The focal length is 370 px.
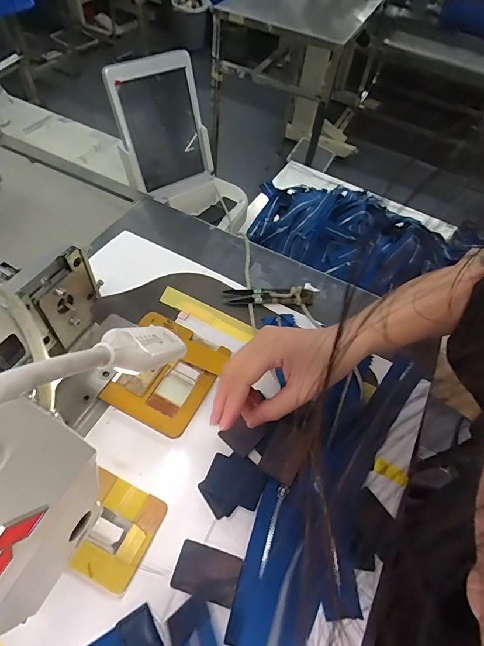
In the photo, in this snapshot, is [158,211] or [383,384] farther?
[158,211]

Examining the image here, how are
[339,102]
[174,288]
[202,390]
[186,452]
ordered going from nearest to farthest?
[186,452] < [202,390] < [174,288] < [339,102]

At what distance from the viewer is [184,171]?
70.2 centimetres

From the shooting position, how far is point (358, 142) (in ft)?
7.59

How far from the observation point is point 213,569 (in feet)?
1.01

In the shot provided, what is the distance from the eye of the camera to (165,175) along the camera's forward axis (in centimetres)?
68.4

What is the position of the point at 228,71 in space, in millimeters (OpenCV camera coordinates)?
(-64, -1217, 1810)

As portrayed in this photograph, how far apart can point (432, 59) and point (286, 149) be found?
0.91 m

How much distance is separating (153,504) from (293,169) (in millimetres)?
926

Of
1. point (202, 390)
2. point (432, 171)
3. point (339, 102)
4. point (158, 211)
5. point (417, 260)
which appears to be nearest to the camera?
point (202, 390)

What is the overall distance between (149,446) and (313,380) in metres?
0.17

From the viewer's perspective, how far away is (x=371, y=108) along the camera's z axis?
247.9 centimetres

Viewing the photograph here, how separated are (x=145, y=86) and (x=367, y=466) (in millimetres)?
625

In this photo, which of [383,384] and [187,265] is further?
[187,265]

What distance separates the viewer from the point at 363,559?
322mm

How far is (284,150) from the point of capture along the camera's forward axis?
2.28 metres

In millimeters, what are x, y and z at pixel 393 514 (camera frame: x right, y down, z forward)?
(138, 175, 342)

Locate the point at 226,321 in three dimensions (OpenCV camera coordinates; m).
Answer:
(-0.019, -0.002, 0.447)

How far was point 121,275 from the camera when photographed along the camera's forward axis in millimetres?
520

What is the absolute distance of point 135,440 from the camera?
0.36 m

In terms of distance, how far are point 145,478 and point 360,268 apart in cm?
64.4

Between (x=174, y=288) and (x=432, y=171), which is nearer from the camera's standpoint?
(x=174, y=288)

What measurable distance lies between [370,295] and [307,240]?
35.7 cm
